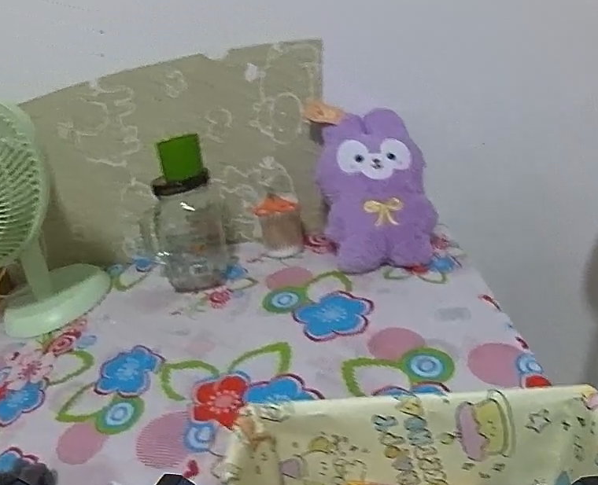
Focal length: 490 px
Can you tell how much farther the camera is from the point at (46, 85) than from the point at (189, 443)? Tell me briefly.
I'd say 10.5 inches.

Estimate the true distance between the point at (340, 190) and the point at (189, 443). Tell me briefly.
About 13.7 inches.

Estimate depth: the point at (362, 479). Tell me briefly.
9.7 inches or so.

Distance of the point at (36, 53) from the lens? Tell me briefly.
I'd estimate 23.6 inches.

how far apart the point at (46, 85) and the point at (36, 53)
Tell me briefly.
Around 2.1 inches, point to point.

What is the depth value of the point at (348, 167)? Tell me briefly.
Close to 23.1 inches.

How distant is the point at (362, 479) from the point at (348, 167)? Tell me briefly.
Just about 16.1 inches.

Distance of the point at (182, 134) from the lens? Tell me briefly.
The camera is 26.0 inches from the point at (182, 134).

